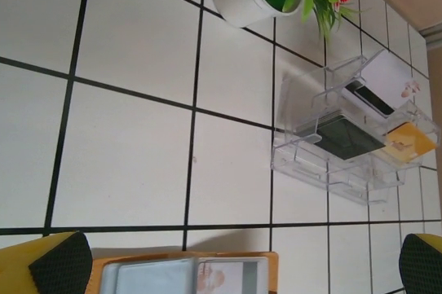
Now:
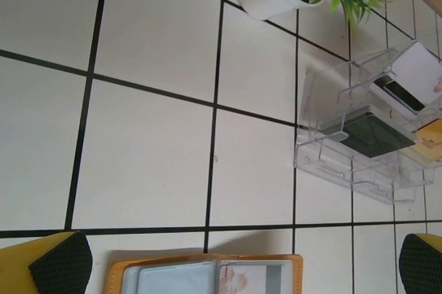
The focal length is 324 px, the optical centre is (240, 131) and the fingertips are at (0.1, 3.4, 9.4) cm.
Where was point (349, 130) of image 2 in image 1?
[324, 133]
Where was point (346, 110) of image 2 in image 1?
[319, 113]
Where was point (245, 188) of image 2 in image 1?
[224, 188]
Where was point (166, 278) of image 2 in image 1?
[145, 274]
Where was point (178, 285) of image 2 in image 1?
[156, 282]
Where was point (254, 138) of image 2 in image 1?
[232, 141]
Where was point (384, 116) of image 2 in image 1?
[356, 119]
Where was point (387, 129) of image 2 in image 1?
[360, 132]
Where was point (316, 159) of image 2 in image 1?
[292, 160]
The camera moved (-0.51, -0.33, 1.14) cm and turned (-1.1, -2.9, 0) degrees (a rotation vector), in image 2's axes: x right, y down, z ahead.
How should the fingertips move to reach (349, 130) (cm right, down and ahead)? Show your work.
Same point in image 1: (324, 133)
Lens distortion: small
Without the rotation = (324, 133) rotated by (1.1, 2.9, 0) degrees = (342, 127)
Shift in x = 342 - 349 = -7 px, too small to triangulate
Depth by eye ≈ 30.2 cm
Right of the camera = (x - centre x) × depth / focal length = (349 - 240) × 30.2 / 324 = 10.2 cm
Down from the camera = (y - centre y) × depth / focal length = (130 - 131) × 30.2 / 324 = -0.1 cm
Offset = (right, down, depth) - fingertips = (10.2, -0.1, 30.2) - (0.1, 3.4, 9.4) = (10.1, -3.5, 20.8) cm
Would the fingertips close on that exact spot? no
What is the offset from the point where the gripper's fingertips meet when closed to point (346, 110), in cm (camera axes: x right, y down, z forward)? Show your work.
Same point in image 1: (319, 113)
Lens distortion: small
Without the rotation = (319, 113) rotated by (1.1, 2.9, 0) degrees = (337, 106)
Shift in x = 337 - 346 = -9 px, too small to triangulate
Depth by eye ≈ 29.6 cm
Right of the camera = (x - centre x) × depth / focal length = (346 - 240) × 29.6 / 324 = 9.7 cm
Down from the camera = (y - centre y) × depth / focal length = (110 - 131) × 29.6 / 324 = -1.9 cm
Offset = (right, down, depth) - fingertips = (9.7, -1.9, 29.6) - (0.1, 3.4, 9.4) = (9.6, -5.3, 20.2) cm
Would the fingertips close on that exact spot? no
